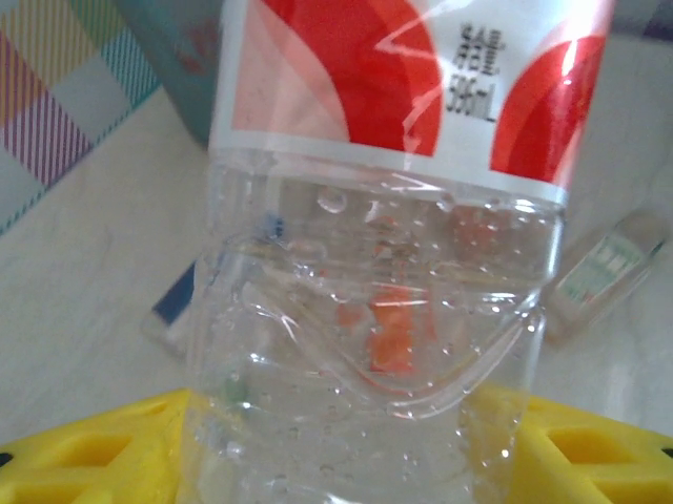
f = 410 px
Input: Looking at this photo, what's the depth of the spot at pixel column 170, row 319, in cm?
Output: 35.5 cm.
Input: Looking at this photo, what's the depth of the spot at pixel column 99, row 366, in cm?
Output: 39.3 cm.
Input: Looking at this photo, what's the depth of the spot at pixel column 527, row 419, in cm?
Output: 7.3 cm.
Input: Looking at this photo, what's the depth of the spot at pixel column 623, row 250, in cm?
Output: 33.8 cm.
